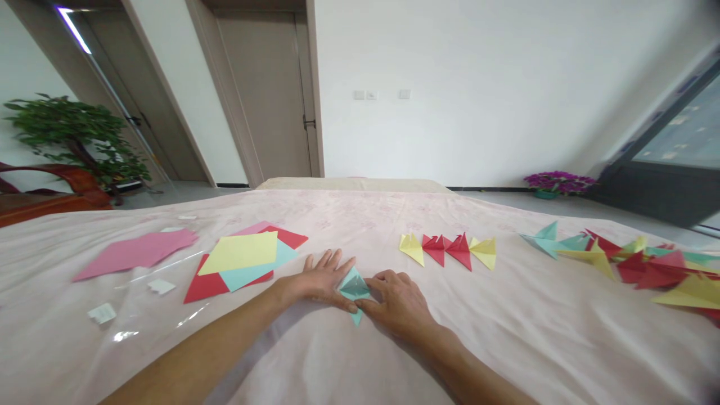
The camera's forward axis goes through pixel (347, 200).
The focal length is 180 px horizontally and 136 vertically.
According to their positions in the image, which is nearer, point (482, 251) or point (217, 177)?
point (482, 251)

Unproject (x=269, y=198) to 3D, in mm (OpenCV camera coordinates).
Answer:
(-341, -10, 764)

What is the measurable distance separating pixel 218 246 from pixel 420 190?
2.793ft

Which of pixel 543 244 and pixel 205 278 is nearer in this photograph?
pixel 205 278

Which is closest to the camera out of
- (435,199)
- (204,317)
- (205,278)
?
(204,317)

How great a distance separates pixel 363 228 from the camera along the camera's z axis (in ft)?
1.795

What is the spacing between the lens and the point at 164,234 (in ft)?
1.633

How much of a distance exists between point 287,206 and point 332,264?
1.298 ft

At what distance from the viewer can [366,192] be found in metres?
0.850

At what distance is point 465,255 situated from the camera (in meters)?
0.438

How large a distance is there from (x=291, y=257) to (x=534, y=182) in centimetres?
276.1

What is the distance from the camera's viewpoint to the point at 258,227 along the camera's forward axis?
55.4cm

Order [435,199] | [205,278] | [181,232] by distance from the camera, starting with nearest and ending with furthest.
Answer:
[205,278], [181,232], [435,199]

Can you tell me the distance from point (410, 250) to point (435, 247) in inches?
2.57

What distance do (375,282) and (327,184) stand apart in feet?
2.342

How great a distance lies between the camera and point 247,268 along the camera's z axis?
38.9cm

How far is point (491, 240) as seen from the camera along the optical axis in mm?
436

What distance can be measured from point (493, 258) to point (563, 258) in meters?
0.197

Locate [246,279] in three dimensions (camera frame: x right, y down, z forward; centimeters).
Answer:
(-20.9, 21.7, 36.1)

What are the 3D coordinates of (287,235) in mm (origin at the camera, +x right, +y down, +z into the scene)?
(-178, 137, 514)

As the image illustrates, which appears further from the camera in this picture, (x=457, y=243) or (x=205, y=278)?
(x=457, y=243)

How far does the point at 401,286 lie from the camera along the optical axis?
302mm

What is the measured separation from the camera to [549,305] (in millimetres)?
319
